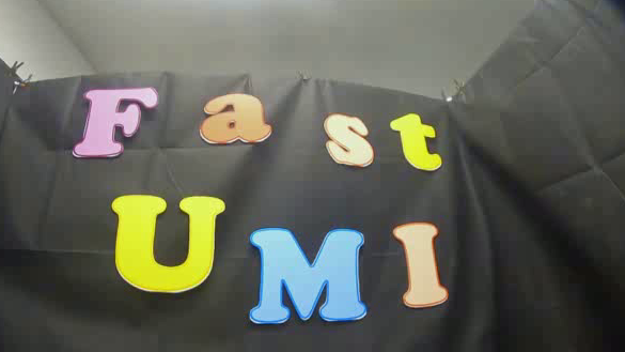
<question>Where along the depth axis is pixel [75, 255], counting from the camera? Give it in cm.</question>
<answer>Depth: 73.6 cm.</answer>
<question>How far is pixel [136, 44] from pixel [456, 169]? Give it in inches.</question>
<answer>My estimate is 79.9 in.</answer>
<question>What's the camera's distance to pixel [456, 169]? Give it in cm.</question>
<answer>It's 135.5 cm away.</answer>
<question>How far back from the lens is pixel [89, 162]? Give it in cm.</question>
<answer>I'd say 89.1 cm.</answer>
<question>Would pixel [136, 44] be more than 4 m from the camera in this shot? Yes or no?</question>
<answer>No</answer>
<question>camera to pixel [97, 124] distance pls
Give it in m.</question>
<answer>Roughly 0.975 m.</answer>
